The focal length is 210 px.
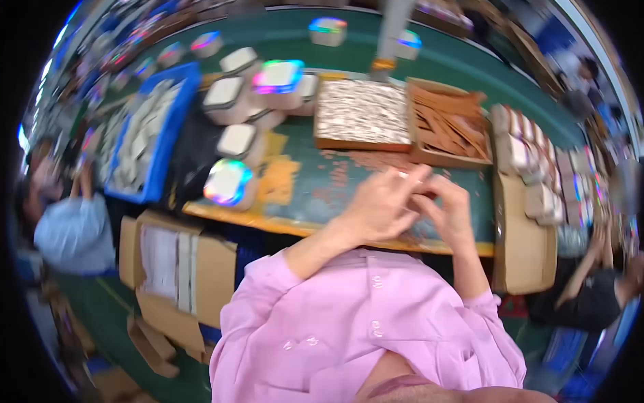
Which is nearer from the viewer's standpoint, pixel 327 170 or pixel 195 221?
pixel 327 170

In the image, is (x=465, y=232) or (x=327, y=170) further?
(x=327, y=170)

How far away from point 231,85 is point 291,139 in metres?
0.184

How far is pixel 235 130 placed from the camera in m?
0.392

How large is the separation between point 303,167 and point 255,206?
0.135 metres

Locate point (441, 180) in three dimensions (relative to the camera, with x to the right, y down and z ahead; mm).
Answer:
(173, -31, 269)

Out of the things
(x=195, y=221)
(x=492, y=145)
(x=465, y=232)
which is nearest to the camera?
(x=465, y=232)

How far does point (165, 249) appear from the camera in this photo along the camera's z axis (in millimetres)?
639

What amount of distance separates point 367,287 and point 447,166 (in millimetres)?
340

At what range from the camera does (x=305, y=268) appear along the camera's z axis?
30.3 centimetres

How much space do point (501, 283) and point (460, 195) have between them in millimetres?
298

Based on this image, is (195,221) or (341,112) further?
(195,221)

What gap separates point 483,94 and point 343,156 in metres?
0.401

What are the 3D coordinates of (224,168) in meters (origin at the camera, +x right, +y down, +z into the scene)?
(-0.193, -0.066, 0.380)

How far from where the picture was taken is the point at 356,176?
431mm

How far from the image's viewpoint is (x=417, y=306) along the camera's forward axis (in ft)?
0.756

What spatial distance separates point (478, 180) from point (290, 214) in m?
0.461

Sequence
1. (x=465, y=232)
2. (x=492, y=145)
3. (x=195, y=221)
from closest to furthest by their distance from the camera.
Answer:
(x=465, y=232) → (x=492, y=145) → (x=195, y=221)

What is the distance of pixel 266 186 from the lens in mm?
445

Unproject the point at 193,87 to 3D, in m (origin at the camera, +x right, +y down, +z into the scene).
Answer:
(-0.369, -0.323, 0.446)

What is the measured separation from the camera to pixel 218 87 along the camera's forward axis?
343 mm

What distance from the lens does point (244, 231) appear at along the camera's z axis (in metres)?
0.803

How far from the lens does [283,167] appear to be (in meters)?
0.449
